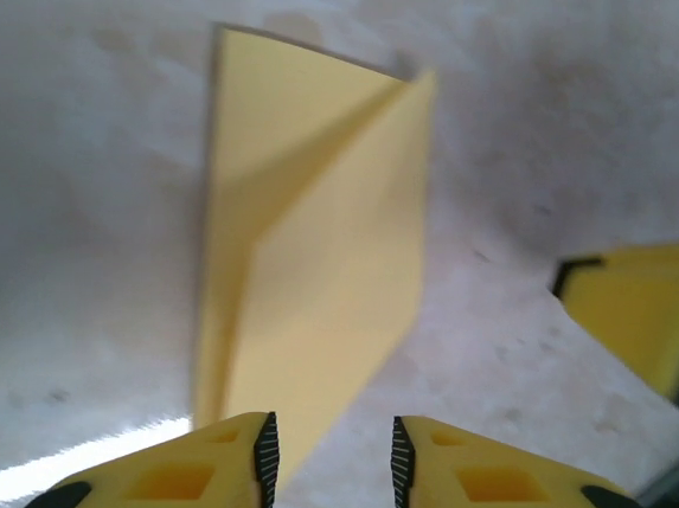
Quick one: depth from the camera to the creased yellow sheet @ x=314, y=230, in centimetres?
~17.2 centimetres
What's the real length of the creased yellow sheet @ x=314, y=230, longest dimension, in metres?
~0.153 metres
